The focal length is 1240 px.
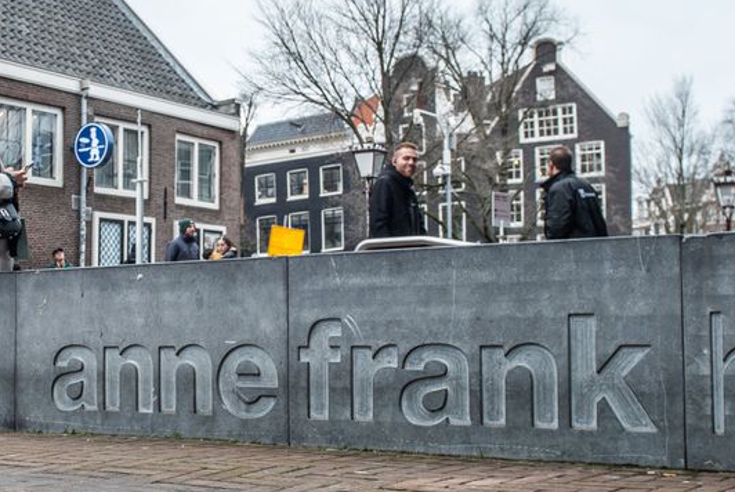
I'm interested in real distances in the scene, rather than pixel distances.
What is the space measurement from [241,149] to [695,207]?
19323 mm

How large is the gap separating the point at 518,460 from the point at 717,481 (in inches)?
34.8

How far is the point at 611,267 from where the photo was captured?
5580 mm

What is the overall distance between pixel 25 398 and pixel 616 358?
3275 mm

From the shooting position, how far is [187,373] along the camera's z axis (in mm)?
6394

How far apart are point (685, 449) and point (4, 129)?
2239cm

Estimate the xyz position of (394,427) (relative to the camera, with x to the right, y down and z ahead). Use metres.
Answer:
(0.12, 0.86, 5.89)

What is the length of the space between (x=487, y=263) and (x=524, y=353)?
441 millimetres

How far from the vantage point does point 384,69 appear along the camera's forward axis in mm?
33977

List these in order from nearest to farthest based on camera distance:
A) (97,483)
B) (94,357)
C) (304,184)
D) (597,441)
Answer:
1. (97,483)
2. (597,441)
3. (94,357)
4. (304,184)

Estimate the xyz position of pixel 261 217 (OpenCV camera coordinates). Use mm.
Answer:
(-4902, -1308, 57075)

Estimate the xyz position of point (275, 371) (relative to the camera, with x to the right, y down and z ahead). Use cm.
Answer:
(-46, 63, 619)

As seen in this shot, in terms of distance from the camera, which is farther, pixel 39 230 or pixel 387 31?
pixel 387 31

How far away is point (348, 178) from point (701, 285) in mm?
46490

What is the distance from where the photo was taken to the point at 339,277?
20.0ft

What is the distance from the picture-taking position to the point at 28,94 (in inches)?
1031

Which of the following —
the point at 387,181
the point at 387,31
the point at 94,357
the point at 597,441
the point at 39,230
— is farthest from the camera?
the point at 387,31

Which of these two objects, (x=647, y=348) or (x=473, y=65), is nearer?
(x=647, y=348)

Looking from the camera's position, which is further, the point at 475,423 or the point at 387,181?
the point at 387,181

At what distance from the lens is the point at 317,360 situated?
20.0 ft

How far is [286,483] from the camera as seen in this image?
15.8 feet

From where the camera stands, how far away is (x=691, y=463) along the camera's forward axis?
538 centimetres

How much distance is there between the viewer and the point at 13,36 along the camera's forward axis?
2654 cm
